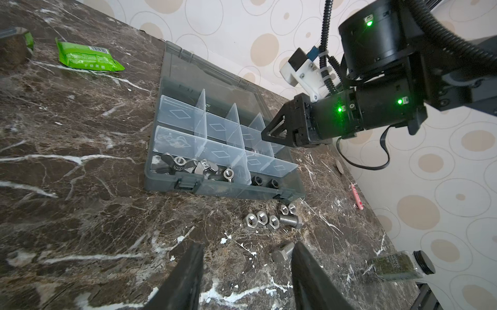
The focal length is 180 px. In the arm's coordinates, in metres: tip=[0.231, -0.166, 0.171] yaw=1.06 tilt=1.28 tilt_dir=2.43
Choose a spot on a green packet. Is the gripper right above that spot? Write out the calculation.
Green packet: at (78, 56)
Where the gripper would land: (163, 294)
Error right in the image ≈ -0.219 m
Error up in the image ≈ 0.273 m
Image right, in the arm's axes = (cos(yaw), sin(yaw)) = (cos(1.06), sin(1.06)) = (0.489, 0.872)
Image up, in the arm's axes = (-sin(yaw), cos(yaw)) = (-0.872, 0.489)
Move = error right × image right + error up × image up = -0.219 × (0.489, 0.872) + 0.273 × (-0.872, 0.489) = (-0.345, -0.057) m
Goal = tip + move = (0.231, -0.166) + (-0.345, -0.057) = (-0.114, -0.223) m
Distance to move = √((-0.345)² + (-0.057)²) = 0.350 m
Lined up (within 0.02 m)? 0.350 ≥ 0.02, so no
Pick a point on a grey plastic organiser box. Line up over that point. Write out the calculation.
Grey plastic organiser box: at (204, 126)
Where the gripper would land: (163, 294)
Error right in the image ≈ -0.011 m (measured in the arm's xy plane; from this camera angle, the point appears right of the landing spot)
Error up in the image ≈ 0.207 m
Image right, in the arm's axes = (cos(yaw), sin(yaw)) = (cos(1.06), sin(1.06)) = (0.489, 0.872)
Image up, in the arm's axes = (-sin(yaw), cos(yaw)) = (-0.872, 0.489)
Move = error right × image right + error up × image up = -0.011 × (0.489, 0.872) + 0.207 × (-0.872, 0.489) = (-0.186, 0.092) m
Goal = tip + move = (0.231, -0.166) + (-0.186, 0.092) = (0.045, -0.074) m
Distance to move = √((-0.186)² + 0.092²) = 0.208 m
Already lined up (within 0.02 m)? 0.208 ≥ 0.02, so no
